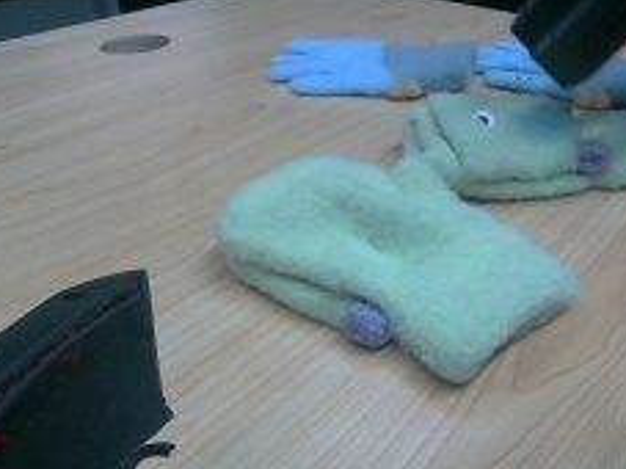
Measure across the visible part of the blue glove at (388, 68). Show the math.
True size ≈ 12.7 cm
Edges: (271, 65), (473, 71)
Apparent size = √((473 - 271)² + (71 - 65)²) = 202 px
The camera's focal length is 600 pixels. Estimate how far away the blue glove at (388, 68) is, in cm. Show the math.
Distance from the camera = focal length · true size / apparent size = 600 · 12.7 / 202 = 37.7 cm
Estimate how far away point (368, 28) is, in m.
0.474
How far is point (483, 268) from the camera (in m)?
0.187
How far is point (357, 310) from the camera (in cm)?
18.2
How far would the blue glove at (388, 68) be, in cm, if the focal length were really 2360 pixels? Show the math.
Distance from the camera = focal length · true size / apparent size = 2360 · 12.7 / 202 = 148.4 cm
